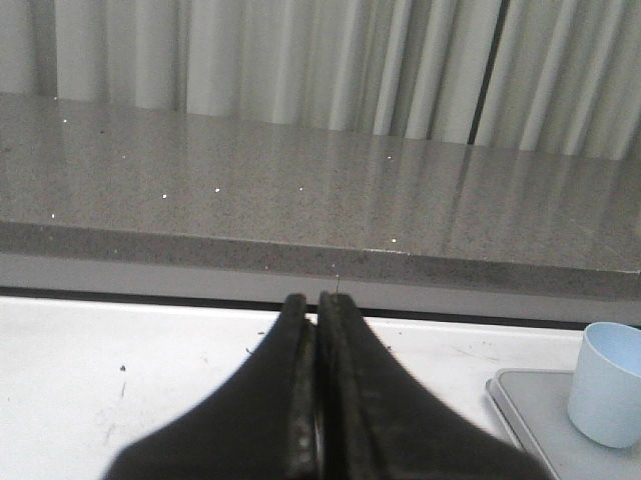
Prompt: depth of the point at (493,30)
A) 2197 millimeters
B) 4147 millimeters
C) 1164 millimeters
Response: C

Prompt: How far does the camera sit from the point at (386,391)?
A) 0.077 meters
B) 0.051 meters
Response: A

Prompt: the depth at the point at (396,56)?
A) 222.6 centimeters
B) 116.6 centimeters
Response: B

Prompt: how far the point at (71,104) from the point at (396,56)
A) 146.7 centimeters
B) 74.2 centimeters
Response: B

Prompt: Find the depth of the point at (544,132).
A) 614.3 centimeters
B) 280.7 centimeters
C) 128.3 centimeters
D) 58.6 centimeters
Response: C

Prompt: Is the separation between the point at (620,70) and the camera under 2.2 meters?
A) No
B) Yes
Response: B

